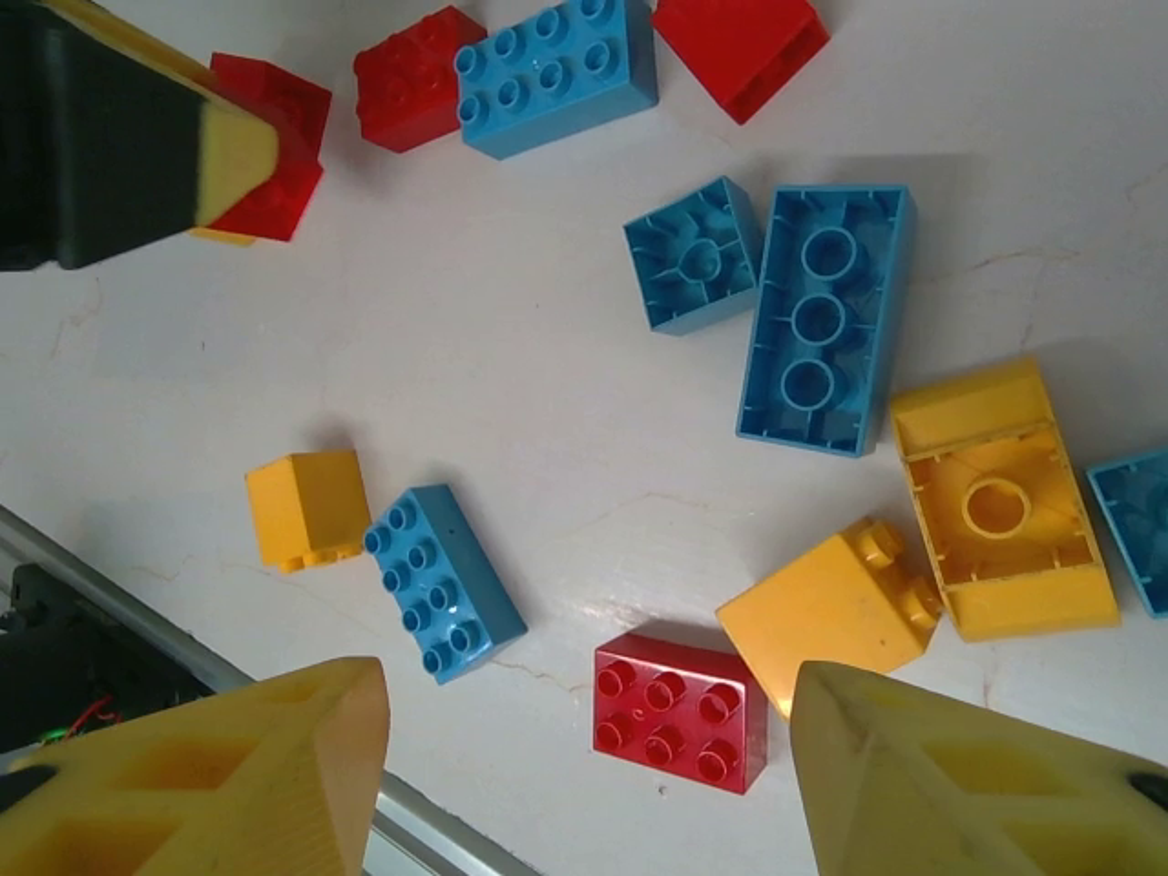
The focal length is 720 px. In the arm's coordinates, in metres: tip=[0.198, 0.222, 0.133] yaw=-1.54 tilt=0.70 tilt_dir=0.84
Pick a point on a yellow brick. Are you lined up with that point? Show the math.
Yellow brick: at (845, 603)
Where the gripper would land if lowered straight down: (787, 577)
Gap right in the image ~ 0.013 m
Gap up in the image ~ -0.004 m
Image right, in the arm's axes = (cos(yaw), sin(yaw)) = (cos(-1.54), sin(-1.54)) = (0.031, -1.000)
Image up, in the arm's axes = (-sin(yaw), cos(yaw)) = (1.000, 0.031)
Move = gap right * image right + gap up * image up = 0.013 * (0.031, -1.000) + (-0.004) * (1.000, 0.031) = (-0.004, -0.013) m
Target = tip + move = (0.198, 0.222) + (-0.004, -0.013) = (0.194, 0.209) m
Distance to move = sqrt((-0.004)**2 + (-0.013)**2) = 0.014 m
Lined up (within 0.02 m)? 0.014 < 0.02, so yes
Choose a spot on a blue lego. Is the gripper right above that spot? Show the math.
Blue lego: at (836, 254)
Where the gripper would land if lowered straight down: (787, 577)
Gap right in the image ~ 0.007 m
Gap up in the image ~ 0.079 m
Image right, in the arm's axes = (cos(yaw), sin(yaw)) = (cos(-1.54), sin(-1.54)) = (0.031, -1.000)
Image up, in the arm's axes = (-sin(yaw), cos(yaw)) = (1.000, 0.031)
Move = gap right * image right + gap up * image up = 0.007 * (0.031, -1.000) + 0.079 * (1.000, 0.031) = (0.079, -0.005) m
Target = tip + move = (0.198, 0.222) + (0.079, -0.005) = (0.277, 0.217) m
Distance to move = sqrt(0.079**2 + (-0.005)**2) = 0.079 m
Lined up (within 0.02 m)? 0.079 >= 0.02, so no
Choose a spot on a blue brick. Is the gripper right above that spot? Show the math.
Blue brick: at (573, 68)
Where the gripper would land if lowered straight down: (787, 577)
Gap right in the image ~ -0.068 m
Gap up in the image ~ 0.143 m
Image right, in the arm's axes = (cos(yaw), sin(yaw)) = (cos(-1.54), sin(-1.54)) = (0.031, -1.000)
Image up, in the arm's axes = (-sin(yaw), cos(yaw)) = (1.000, 0.031)
Move = gap right * image right + gap up * image up = -0.068 * (0.031, -1.000) + 0.143 * (1.000, 0.031) = (0.141, 0.072) m
Target = tip + move = (0.198, 0.222) + (0.141, 0.072) = (0.339, 0.294) m
Distance to move = sqrt(0.141**2 + 0.072**2) = 0.158 m
Lined up (within 0.02 m)? 0.158 >= 0.02, so no
